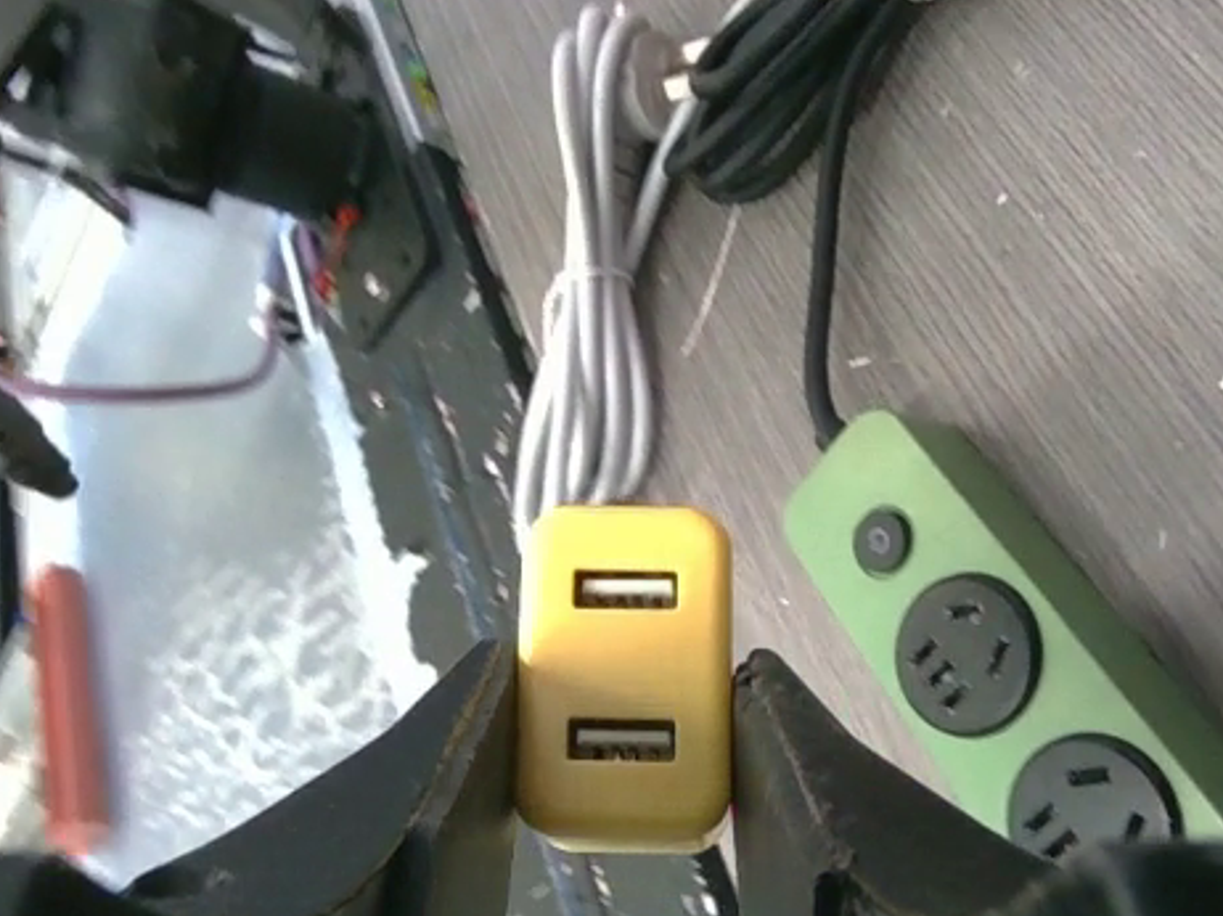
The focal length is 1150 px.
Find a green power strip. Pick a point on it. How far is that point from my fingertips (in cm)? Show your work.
Where the fingertips would meet: at (622, 669), depth ≈ 14.9 cm
Green power strip: at (1084, 753), depth ≈ 23.1 cm
Ahead = object depth - fingertip depth = 23.1 - 14.9 = 8.2 cm
Right of the fingertips ≈ 9.2 cm
Down from the fingertips ≈ 2.7 cm
Straight-line distance = √(ahead² + right² + down²) = √(8.2² + 9.2² + 2.7²) = 12.6 cm
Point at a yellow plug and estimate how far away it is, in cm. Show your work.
Location: (623, 589)
Edge pixels: (622, 851), (628, 507)
Size in the image = √((628 - 622)² + (851 - 507)²) = 344 px
Physical size ≈ 4.0 cm
Depth = focal length · physical size / size in the image = 1150 · 4.0 / 344 = 13.4 cm
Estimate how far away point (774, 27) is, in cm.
32.5
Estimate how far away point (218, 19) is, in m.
0.47
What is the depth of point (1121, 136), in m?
0.27
